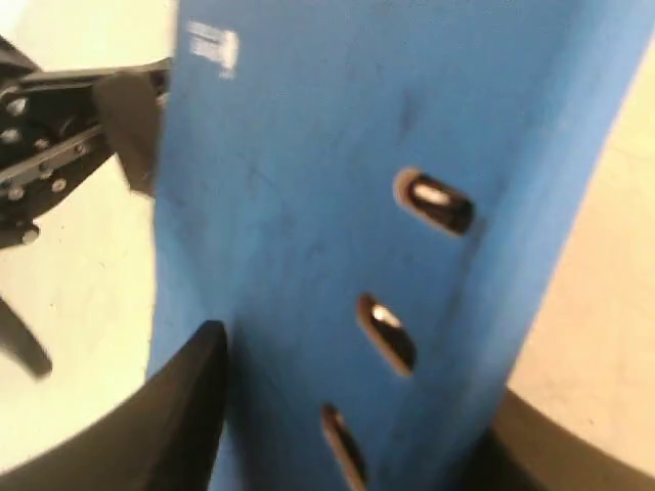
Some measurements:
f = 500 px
### How much extra depth does the spot at pixel (90, 53) have over the spot at pixel (95, 458), in inches? Reply in plain English.
The spot at pixel (90, 53) is farther from the camera than the spot at pixel (95, 458) by 15.7 inches.

### I need to know if the spot at pixel (114, 394) is closer than 5.3 inches to the camera.
No.

### How far does the camera sit from the spot at pixel (463, 242), in inches? Reply in plain English.
In camera coordinates, the spot at pixel (463, 242) has a depth of 2.4 inches.

### Can you estimate how far the spot at pixel (95, 458) is from the spot at pixel (463, 472), in inches? Reply in plain English.
The distance of the spot at pixel (463, 472) from the spot at pixel (95, 458) is about 1.8 inches.

### How distant is the spot at pixel (90, 53) from the spot at pixel (402, 283), in inches? Reply in plain English.
In the real scene, the spot at pixel (402, 283) and the spot at pixel (90, 53) are separated by 18.9 inches, point to point.

### At what distance from the camera does the spot at pixel (452, 453) appear, in inches? Reply in plain English.
Along the camera's viewing axis, the spot at pixel (452, 453) is 2.6 inches out.

### Please report the distance between the lens and the spot at pixel (463, 472). Answer in inches. Reply in plain English.
From where the picture was taken, the spot at pixel (463, 472) is about 2.5 inches away.

### Is distance camera to the spot at pixel (402, 283) smaller than 6 inches?
Yes.

